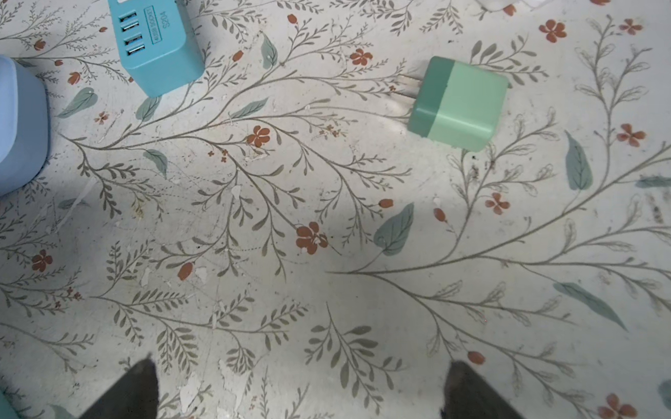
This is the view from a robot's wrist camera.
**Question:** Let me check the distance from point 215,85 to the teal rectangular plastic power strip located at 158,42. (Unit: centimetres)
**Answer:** 4.5 cm

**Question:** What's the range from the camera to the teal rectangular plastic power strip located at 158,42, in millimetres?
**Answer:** 218 mm

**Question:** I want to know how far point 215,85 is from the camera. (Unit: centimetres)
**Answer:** 24.3 cm

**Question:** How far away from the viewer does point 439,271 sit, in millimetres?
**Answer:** 202 mm

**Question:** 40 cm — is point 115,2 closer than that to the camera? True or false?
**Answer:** true

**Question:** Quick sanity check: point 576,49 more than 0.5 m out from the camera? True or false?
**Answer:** false

